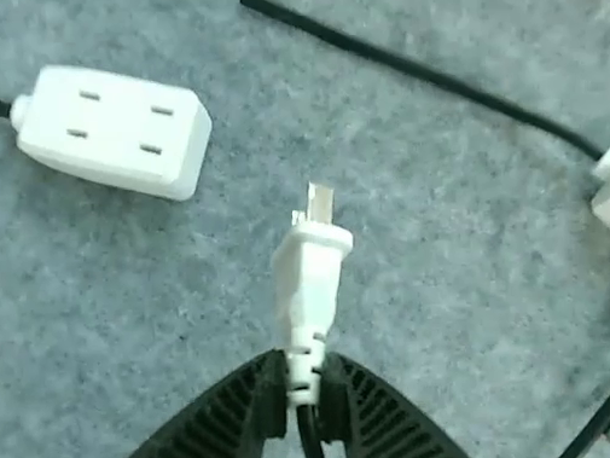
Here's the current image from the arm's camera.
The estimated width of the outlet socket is 3.1 centimetres.
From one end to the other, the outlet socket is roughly 5.7 centimetres.
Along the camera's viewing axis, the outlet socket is 15.3 centimetres out.
